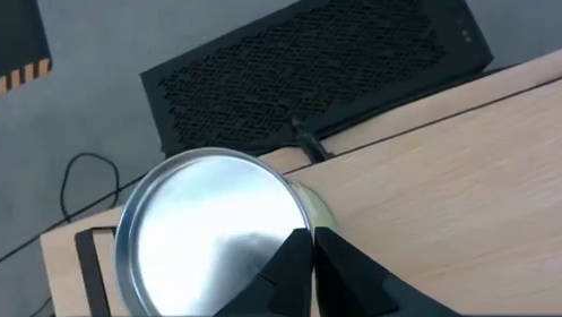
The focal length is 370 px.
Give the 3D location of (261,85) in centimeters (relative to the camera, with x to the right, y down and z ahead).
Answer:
(-3.4, -12.8, 65.4)

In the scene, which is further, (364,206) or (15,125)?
(15,125)

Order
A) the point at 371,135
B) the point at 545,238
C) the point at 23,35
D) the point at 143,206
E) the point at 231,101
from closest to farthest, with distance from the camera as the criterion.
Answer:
the point at 143,206 < the point at 545,238 < the point at 371,135 < the point at 231,101 < the point at 23,35

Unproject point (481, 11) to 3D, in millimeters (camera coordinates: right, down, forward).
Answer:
(574, -419, 1074)

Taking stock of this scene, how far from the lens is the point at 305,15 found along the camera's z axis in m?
0.663

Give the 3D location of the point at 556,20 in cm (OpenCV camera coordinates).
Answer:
(76.2, -37.9, 103.4)

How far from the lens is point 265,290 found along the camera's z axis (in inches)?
2.60

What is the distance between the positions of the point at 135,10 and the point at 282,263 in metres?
1.398

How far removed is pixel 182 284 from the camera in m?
0.121

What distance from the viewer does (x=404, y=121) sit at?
352mm

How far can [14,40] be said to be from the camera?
135.7 cm

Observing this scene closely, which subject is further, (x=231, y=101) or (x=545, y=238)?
(x=231, y=101)

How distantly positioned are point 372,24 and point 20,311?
135.1 centimetres

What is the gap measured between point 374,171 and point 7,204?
56.28 inches

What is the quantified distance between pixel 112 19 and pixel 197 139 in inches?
34.78

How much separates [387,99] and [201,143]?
0.327 meters

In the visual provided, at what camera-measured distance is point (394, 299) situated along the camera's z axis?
62 mm

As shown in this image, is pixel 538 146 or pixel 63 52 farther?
pixel 63 52

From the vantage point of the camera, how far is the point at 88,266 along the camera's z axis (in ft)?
1.273

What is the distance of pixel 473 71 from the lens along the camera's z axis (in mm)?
598

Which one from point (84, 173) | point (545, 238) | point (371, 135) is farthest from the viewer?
point (84, 173)

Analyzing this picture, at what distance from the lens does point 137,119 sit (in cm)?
120.2

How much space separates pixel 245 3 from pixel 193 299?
1216 millimetres
